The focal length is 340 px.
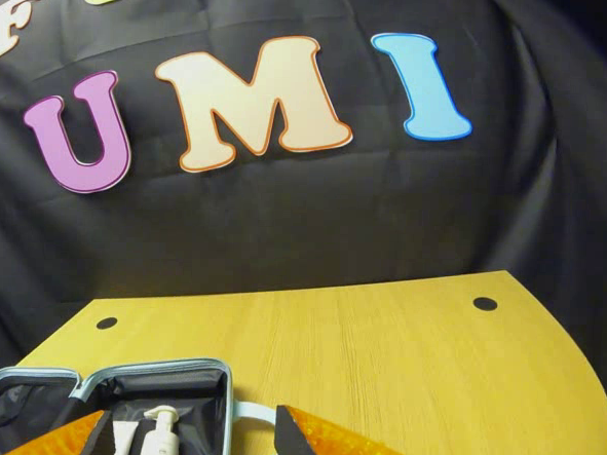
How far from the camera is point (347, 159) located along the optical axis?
69.8 centimetres

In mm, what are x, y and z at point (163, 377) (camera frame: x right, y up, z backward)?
(-194, -250, -398)

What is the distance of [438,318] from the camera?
0.612 meters

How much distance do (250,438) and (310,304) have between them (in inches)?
15.56

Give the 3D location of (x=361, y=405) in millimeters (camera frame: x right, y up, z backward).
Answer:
(105, -279, -409)

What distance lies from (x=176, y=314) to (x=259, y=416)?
0.427m

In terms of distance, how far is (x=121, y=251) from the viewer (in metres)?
0.714

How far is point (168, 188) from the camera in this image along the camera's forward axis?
68.3 cm

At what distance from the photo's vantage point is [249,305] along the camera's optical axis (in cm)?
72.3

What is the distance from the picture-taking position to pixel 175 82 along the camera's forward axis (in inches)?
24.67

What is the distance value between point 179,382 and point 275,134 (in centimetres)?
57.1

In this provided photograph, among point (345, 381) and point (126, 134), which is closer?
point (345, 381)

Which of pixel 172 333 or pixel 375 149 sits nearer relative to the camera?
pixel 172 333

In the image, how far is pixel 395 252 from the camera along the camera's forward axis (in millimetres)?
756

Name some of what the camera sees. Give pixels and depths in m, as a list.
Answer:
- wooden table (408, 380): 0.452 m

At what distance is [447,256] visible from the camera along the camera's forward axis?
2.504ft

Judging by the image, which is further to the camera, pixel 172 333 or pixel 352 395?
pixel 172 333

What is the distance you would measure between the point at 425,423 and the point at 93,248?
836 mm
